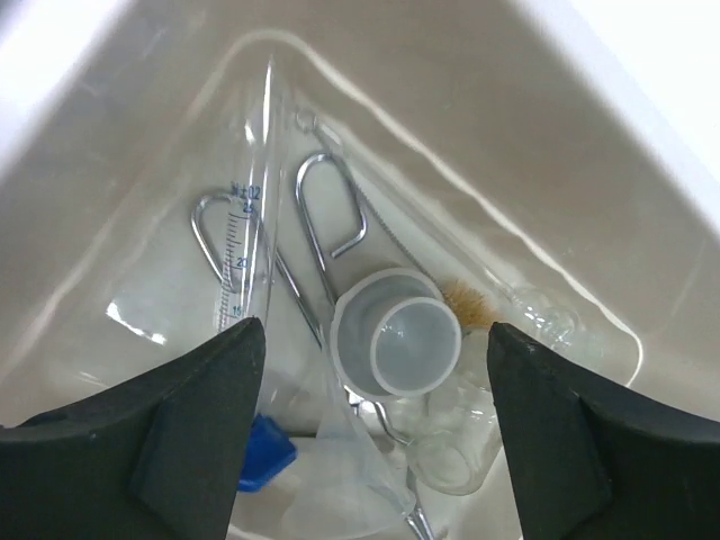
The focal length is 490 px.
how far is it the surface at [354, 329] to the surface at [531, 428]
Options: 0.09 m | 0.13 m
0.13 m

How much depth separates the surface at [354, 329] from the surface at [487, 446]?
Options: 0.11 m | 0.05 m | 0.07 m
0.07 m

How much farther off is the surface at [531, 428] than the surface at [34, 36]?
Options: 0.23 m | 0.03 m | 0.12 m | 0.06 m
0.03 m

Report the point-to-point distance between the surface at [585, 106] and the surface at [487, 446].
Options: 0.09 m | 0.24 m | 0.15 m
0.24 m

